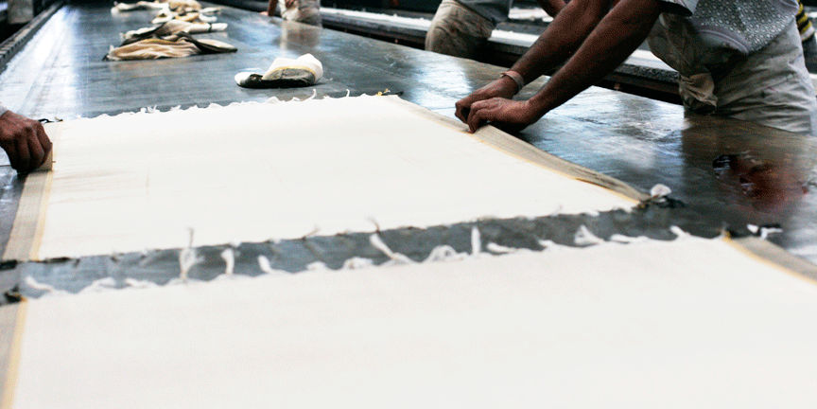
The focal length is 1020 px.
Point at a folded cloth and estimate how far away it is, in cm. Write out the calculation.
Position in the image: (168, 48)
Edge pixels: (108, 52), (234, 46)
Apparent size = √((234 - 108)² + (52 - 46)²) = 126 px
True size ≈ 40.0 cm
Distance from the camera = focal length · true size / apparent size = 1020 · 40.0 / 126 = 323.8 cm
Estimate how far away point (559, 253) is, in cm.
131.7
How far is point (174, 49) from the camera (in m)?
3.248
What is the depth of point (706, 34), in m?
1.948
